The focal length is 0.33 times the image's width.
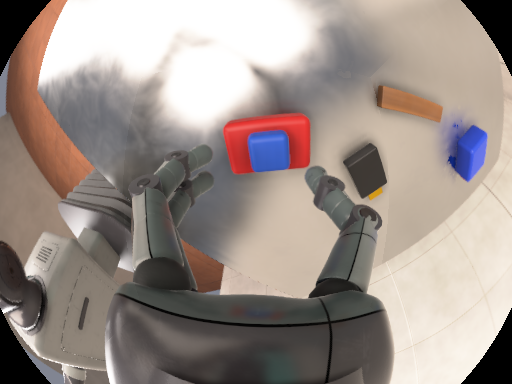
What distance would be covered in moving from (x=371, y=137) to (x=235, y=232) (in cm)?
26.2

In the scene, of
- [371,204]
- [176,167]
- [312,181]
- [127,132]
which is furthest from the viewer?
[371,204]

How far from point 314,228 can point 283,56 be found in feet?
0.86

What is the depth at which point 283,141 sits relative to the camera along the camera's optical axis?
144 millimetres

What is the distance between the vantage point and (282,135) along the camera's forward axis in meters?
0.14

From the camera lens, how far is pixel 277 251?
325 millimetres

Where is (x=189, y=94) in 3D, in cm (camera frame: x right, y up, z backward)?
(-7.5, 11.0, -15.9)

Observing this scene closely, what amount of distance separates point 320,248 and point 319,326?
33.1cm

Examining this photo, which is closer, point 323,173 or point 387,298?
point 323,173

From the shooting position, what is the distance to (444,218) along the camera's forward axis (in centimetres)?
27.6

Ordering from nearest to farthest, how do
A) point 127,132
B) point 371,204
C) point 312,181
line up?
point 312,181, point 127,132, point 371,204

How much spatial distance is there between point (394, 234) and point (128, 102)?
0.56m

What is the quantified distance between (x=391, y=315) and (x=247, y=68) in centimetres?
74.2

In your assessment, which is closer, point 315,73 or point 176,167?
point 176,167

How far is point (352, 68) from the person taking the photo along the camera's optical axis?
0.13 metres

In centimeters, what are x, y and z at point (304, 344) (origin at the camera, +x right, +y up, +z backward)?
(0.9, -2.8, -2.1)

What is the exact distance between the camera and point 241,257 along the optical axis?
1.125 feet

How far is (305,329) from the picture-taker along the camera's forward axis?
0.02 meters

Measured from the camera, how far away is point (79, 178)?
1304 mm

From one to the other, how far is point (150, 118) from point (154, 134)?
2.3cm

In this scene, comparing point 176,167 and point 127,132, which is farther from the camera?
point 127,132

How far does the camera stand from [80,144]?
0.603ft

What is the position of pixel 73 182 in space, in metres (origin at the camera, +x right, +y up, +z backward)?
(-2.513, 0.131, -1.344)
